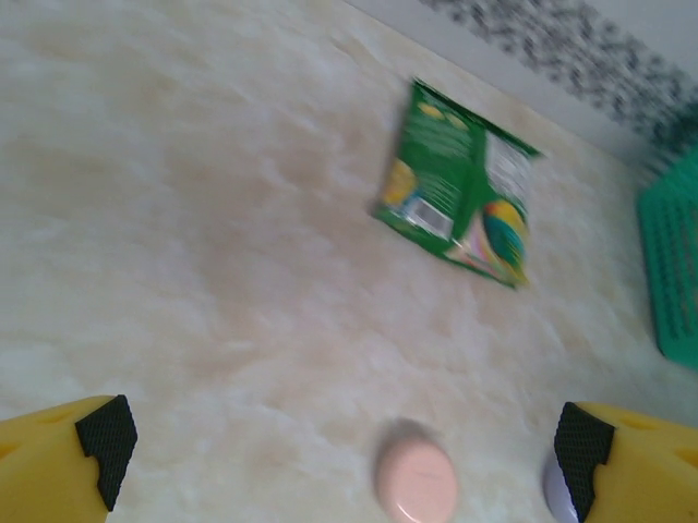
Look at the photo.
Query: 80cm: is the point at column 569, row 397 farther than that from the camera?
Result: No.
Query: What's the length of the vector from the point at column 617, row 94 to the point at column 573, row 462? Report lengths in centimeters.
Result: Around 47.0cm.
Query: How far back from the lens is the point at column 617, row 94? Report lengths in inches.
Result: Approximately 17.0in.
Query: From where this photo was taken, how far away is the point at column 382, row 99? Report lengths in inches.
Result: Looks like 14.6in.
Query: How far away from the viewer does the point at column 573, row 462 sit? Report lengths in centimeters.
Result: Approximately 8.4cm.
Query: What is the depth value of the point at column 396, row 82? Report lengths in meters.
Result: 0.386m, roughly.
